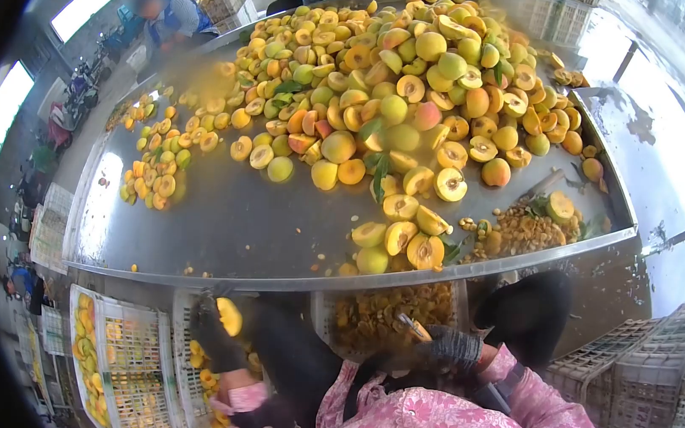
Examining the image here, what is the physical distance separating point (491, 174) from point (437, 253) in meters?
0.191

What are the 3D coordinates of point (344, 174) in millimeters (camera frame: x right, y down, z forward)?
(3, -78, 509)

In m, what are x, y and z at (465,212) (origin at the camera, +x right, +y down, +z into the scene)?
(0.229, -0.002, 0.452)

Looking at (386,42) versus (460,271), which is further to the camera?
(386,42)

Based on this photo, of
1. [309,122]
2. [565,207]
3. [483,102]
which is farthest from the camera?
[309,122]

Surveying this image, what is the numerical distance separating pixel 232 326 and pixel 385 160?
385 mm

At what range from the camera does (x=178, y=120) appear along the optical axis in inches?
33.97

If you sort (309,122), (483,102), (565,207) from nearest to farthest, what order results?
(565,207) → (483,102) → (309,122)

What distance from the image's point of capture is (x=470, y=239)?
0.427 m

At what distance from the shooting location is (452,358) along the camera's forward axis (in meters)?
0.312

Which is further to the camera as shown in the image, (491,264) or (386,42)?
(386,42)

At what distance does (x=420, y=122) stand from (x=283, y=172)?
1.021 feet

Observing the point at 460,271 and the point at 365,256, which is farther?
the point at 365,256

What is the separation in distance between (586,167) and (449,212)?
37.8cm

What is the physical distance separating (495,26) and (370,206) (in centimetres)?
56.6

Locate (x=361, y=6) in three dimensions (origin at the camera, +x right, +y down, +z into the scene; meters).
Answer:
(0.051, -0.890, 0.861)

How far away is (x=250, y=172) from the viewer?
0.629 metres

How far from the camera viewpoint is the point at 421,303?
1.978 feet

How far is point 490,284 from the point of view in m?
0.691

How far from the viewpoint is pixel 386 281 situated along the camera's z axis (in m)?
0.388

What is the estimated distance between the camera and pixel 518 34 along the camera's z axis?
1.713 feet

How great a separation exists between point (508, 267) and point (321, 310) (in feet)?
1.446

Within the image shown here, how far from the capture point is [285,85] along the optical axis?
0.631 metres
